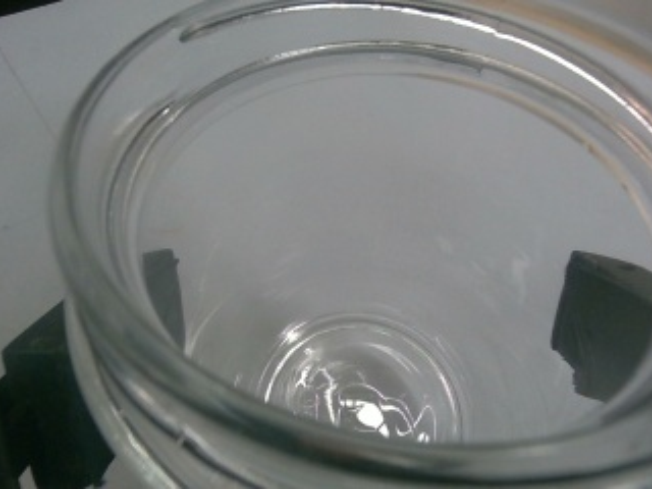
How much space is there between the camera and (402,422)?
0.177 meters

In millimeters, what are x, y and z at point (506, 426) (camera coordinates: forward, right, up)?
(182, 74, -75)

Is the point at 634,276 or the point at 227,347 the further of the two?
the point at 227,347

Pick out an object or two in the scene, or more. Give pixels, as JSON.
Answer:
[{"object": "clear glass jar", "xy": [100, 204]}]

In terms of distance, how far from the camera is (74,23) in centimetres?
35.3

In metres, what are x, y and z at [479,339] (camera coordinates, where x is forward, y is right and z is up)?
(0.205, 0.071, -0.044)

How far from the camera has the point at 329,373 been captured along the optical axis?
0.620ft

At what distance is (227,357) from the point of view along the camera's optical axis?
0.643 ft

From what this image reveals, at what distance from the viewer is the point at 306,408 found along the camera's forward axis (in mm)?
180

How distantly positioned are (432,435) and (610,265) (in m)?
0.118

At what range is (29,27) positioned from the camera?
347mm

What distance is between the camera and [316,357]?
0.194 m

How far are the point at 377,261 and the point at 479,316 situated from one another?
0.182ft

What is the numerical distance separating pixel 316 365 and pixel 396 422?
40 millimetres

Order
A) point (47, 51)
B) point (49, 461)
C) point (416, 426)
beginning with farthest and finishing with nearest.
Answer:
1. point (47, 51)
2. point (416, 426)
3. point (49, 461)

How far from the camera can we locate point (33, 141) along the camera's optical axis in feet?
0.875

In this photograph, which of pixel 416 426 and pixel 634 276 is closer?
pixel 634 276

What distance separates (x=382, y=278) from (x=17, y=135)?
23.8 cm
